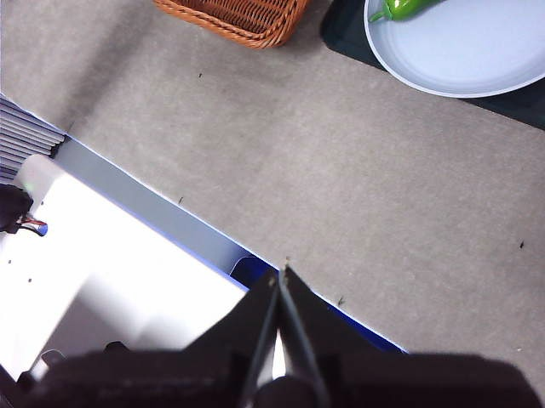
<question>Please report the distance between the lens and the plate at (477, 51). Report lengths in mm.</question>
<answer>around 359 millimetres</answer>
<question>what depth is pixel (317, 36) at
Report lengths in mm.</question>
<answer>around 433 millimetres</answer>
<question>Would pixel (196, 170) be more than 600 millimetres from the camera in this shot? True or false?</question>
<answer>false</answer>
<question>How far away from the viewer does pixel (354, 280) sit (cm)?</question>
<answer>around 36.6 centimetres</answer>
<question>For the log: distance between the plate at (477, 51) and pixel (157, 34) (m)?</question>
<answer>around 0.397 metres</answer>
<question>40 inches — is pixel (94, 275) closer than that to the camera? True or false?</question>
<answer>true</answer>
